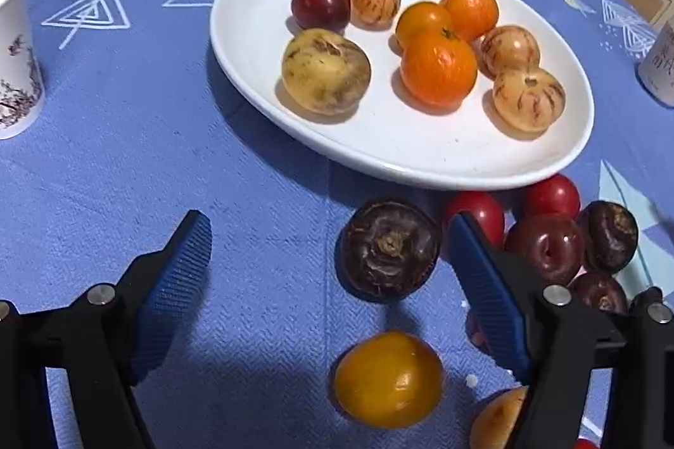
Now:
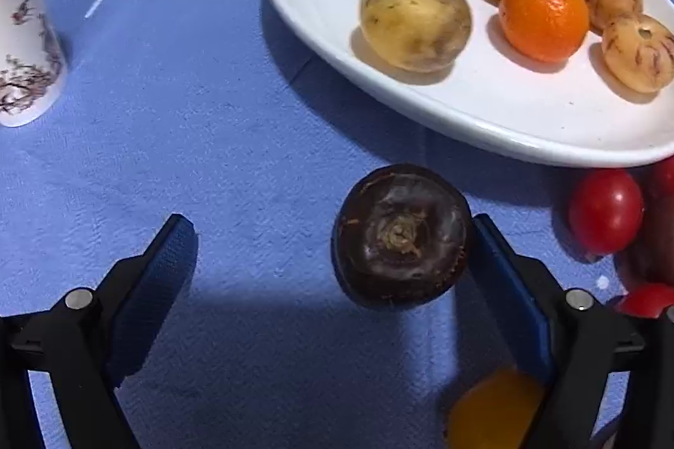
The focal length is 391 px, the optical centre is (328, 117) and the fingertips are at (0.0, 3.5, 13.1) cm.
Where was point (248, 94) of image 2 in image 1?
[193, 125]
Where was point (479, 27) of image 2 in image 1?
[379, 79]
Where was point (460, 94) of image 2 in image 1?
[357, 132]
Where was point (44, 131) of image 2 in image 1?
[26, 145]
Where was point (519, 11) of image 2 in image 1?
[413, 66]
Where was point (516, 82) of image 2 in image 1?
[409, 122]
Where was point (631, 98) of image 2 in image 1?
[515, 136]
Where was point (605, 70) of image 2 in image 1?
[494, 113]
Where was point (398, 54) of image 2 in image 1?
[309, 100]
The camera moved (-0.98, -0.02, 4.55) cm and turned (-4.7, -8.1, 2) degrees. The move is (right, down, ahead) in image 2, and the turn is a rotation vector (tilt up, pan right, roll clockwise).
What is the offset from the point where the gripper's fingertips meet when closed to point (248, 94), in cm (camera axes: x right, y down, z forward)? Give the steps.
Same point in image 1: (193, 125)
Lens distortion: small
Corrected for the turn = (193, 125) rotated by (4.7, 8.1, -2) degrees = (252, 97)
Shift in x = 252 - 248 = 4 px, too small to triangulate
Depth ≈ 16.4 cm
Right of the camera = (x - centre x) · depth / focal length = (248 - 328) · 16.4 / 391 = -3.4 cm
Down from the camera = (y - centre y) · depth / focal length = (94 - 117) · 16.4 / 391 = -1.0 cm
From the fingertips = (right, down, depth) - fingertips = (-3.4, -1.0, 16.4) - (0.0, 3.5, 13.1) = (-3.4, -4.5, 3.3) cm
Is that point where the fingertips would close? no
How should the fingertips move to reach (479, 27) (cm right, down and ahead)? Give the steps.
Same point in image 1: (379, 79)
Lens distortion: too large to triangulate
Depth ≈ 18.6 cm
Right of the camera ≈ 7.7 cm
Down from the camera ≈ -4.6 cm
From the fingertips = (right, down, depth) - fingertips = (7.7, -4.6, 18.6) - (0.0, 3.5, 13.1) = (7.7, -8.1, 5.5) cm
Is that point where the fingertips would close? no
